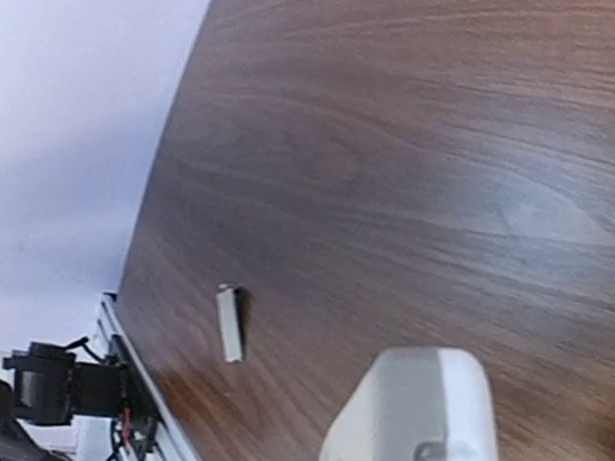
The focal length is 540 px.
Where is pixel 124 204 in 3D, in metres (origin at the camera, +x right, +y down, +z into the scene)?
(-0.263, -0.037, 0.751)

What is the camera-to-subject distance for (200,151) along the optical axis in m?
0.566

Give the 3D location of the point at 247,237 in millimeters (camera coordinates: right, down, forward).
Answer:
(-48, 6, 438)

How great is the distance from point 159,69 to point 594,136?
642mm

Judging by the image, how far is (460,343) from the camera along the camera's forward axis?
24.5 centimetres

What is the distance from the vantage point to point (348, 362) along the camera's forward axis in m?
0.307

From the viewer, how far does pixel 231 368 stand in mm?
419

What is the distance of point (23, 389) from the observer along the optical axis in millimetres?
499

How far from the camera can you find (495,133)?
25.2cm

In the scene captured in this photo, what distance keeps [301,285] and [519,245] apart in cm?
16.6

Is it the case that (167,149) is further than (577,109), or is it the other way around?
(167,149)

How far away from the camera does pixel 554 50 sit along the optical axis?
0.231 m

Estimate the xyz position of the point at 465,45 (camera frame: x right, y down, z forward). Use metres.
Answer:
(0.086, -0.103, 0.281)

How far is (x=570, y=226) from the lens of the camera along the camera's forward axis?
0.209 meters

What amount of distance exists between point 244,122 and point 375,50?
0.584 ft

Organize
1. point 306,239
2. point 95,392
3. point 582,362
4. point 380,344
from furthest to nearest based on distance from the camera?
point 95,392 → point 306,239 → point 380,344 → point 582,362

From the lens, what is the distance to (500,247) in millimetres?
237

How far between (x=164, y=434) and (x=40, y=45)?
0.508 metres

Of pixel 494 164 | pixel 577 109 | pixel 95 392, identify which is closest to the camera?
pixel 577 109

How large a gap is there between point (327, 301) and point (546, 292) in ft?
0.497

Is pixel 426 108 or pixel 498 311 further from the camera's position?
pixel 426 108

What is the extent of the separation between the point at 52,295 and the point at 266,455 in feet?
1.679
